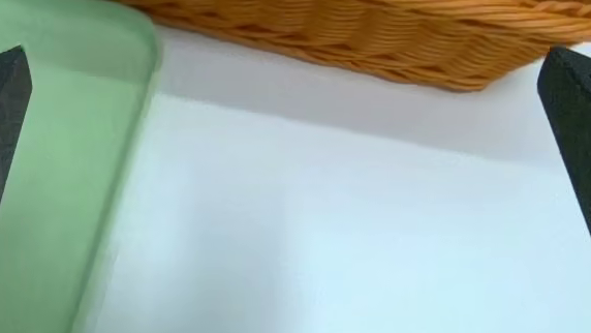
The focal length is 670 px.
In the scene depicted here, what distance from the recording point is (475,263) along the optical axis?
31.2 cm

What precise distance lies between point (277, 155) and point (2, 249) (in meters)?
0.130

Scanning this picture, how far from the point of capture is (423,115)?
0.357 m

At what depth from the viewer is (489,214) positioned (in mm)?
330

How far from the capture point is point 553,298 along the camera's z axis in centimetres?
31.0

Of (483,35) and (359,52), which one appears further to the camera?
(359,52)

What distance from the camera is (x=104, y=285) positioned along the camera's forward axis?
0.887 ft

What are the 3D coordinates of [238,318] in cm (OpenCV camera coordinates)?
(-2.4, 6.0, 27.5)

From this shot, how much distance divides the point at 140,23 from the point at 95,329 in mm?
157

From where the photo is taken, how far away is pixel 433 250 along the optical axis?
31.2 centimetres

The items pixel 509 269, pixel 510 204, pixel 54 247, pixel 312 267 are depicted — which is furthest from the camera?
pixel 510 204

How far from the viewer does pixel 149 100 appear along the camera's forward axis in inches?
12.54

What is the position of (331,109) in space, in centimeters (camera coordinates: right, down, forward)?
(1.7, -3.0, 34.7)

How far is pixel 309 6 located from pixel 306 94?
5.3cm

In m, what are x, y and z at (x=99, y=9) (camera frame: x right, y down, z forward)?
(-0.103, -0.082, 0.337)

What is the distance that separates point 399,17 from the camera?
0.302m

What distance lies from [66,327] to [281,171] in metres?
0.119

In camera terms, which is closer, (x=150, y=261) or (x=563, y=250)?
(x=150, y=261)

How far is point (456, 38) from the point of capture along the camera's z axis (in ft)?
1.028

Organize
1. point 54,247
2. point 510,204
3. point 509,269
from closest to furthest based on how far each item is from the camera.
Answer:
1. point 54,247
2. point 509,269
3. point 510,204

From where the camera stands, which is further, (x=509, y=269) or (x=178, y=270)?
(x=509, y=269)

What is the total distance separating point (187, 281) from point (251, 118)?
0.092 metres

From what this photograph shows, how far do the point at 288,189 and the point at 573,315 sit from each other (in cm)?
13.3
